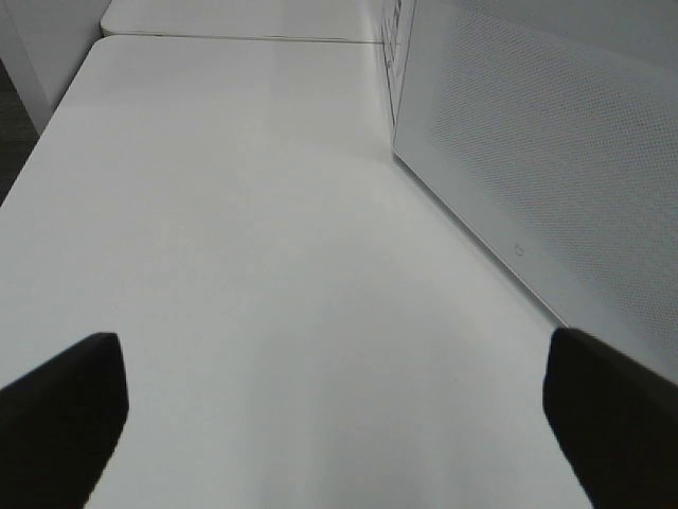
[request] Looking at the image, how far left or right of the fingertips is the microwave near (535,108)? Roughly is fine.
[reply] right by 13 cm
[request] How far ahead of the fingertips is the microwave, measured along the gripper's pointing direction? Roughly is fine.
[reply] about 25 cm
[request] To center the gripper's aim on the microwave, which vertical direction in the camera picture?
[reply] up
